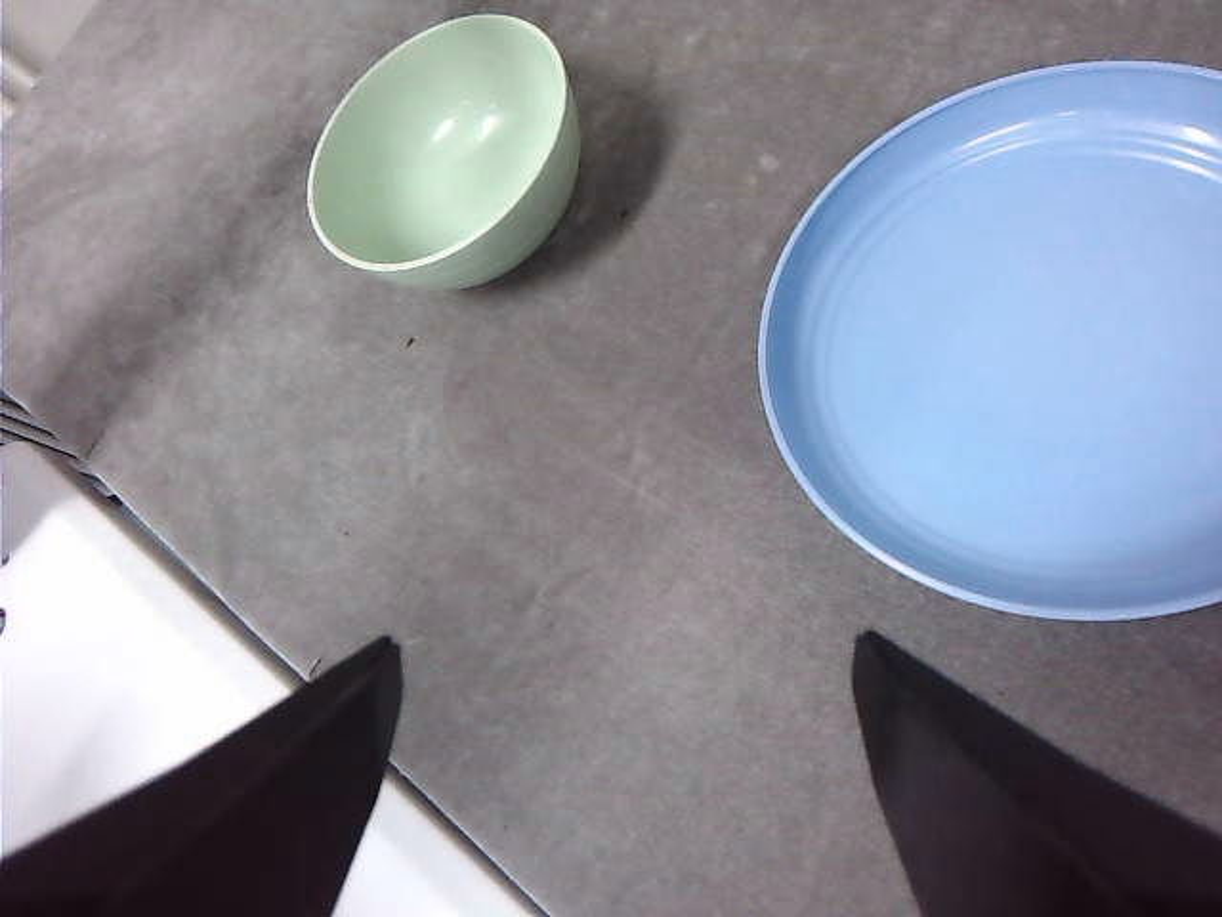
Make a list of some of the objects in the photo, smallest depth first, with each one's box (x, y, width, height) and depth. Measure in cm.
- blue plate: [760, 63, 462, 556]; 31.3 cm
- light green bowl: [307, 15, 273, 273]; 45.1 cm

